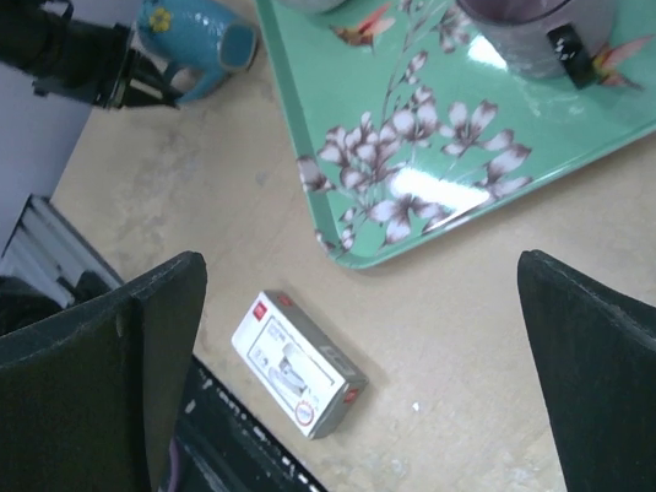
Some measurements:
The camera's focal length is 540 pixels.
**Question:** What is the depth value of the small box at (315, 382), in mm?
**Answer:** Somewhere near 392 mm.

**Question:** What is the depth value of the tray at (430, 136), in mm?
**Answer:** Somewhere near 419 mm.

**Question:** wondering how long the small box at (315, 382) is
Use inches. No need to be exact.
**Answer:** Around 4 in, longest side.

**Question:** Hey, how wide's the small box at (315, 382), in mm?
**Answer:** Around 60 mm, I'd say.

